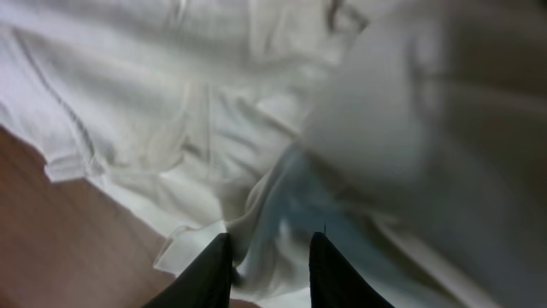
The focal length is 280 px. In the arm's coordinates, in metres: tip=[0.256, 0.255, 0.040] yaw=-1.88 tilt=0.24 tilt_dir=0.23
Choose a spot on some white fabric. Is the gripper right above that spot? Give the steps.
White fabric: at (214, 111)
Going straight down, the gripper lands at: (280, 214)
Offset right in the picture ≈ -0.032 m
Offset up in the picture ≈ 0.045 m
Picture right, in the arm's axes = (cos(yaw), sin(yaw)) = (cos(-1.88), sin(-1.88)) = (-0.304, -0.953)
Picture up, in the arm's axes = (-sin(yaw), cos(yaw)) = (0.953, -0.304)
Move = offset right × picture right + offset up × picture up = -0.032 × (-0.304, -0.953) + 0.045 × (0.953, -0.304) = (0.053, 0.017) m
Target = tip + move = (0.256, 0.255) + (0.053, 0.017) = (0.309, 0.272) m
Length of the move = √(0.053² + 0.017²) = 0.056 m
Lined up (within 0.02 m)? 0.056 ≥ 0.02, so no
